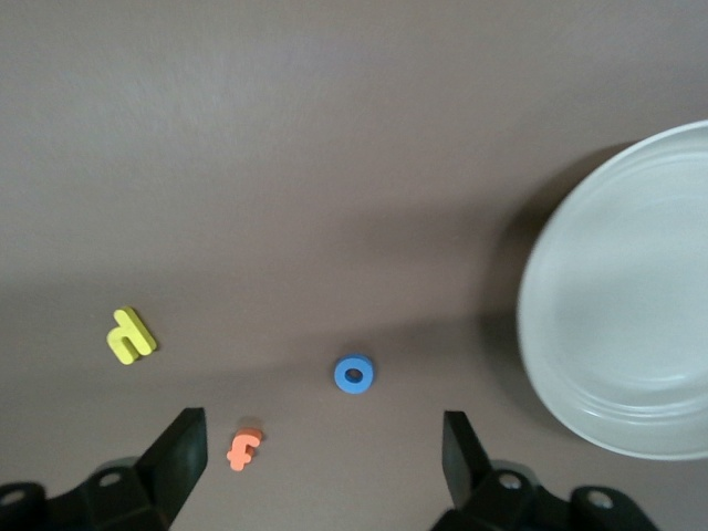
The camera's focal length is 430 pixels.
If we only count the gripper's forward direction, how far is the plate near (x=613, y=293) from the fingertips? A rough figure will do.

10 cm in the pointing direction.

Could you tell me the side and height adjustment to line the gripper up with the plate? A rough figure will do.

Shift 17 cm to the right and 3 cm up.

